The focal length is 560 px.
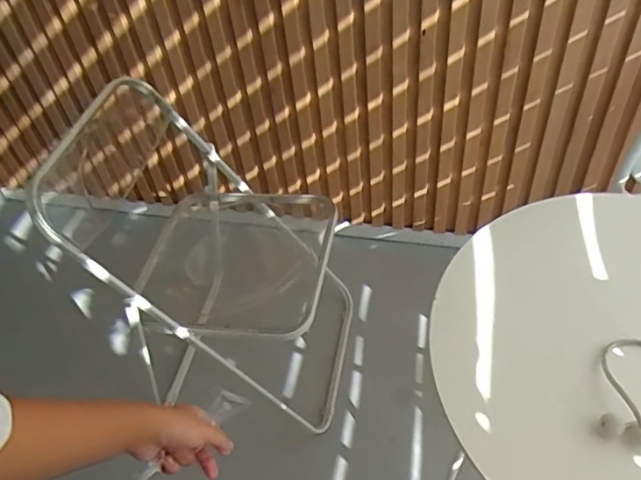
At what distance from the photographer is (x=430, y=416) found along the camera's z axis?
1.317m

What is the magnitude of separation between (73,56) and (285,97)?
50.1 centimetres

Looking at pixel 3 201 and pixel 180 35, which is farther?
pixel 3 201

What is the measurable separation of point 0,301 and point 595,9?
174.4 cm

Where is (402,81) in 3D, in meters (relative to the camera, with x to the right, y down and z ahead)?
(0.197, -0.379, 1.334)

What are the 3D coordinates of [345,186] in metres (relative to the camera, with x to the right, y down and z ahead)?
(0.072, -0.153, 1.587)

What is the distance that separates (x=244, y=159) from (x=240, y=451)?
0.756 metres

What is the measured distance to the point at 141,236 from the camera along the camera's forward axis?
66.28 inches

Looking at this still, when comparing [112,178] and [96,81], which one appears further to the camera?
[112,178]

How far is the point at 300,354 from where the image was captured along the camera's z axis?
57.44 inches

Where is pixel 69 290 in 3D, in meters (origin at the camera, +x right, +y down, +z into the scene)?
(-0.682, 0.138, 1.582)

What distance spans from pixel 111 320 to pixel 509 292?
111.4cm

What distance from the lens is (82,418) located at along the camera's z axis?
1.535 ft

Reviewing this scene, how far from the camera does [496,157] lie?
1.402 m

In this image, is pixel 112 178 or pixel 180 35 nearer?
pixel 180 35

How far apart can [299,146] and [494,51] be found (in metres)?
0.557

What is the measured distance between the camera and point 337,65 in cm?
134.5

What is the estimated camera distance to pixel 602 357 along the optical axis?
26.91 inches

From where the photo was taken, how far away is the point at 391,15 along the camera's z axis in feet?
4.096

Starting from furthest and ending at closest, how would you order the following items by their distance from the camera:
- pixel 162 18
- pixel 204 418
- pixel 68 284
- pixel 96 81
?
pixel 68 284, pixel 96 81, pixel 162 18, pixel 204 418

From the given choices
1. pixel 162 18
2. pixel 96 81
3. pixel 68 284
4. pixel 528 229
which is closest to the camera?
pixel 528 229

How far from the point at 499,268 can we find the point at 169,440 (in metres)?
0.499

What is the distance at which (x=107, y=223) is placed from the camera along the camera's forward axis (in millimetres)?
1767
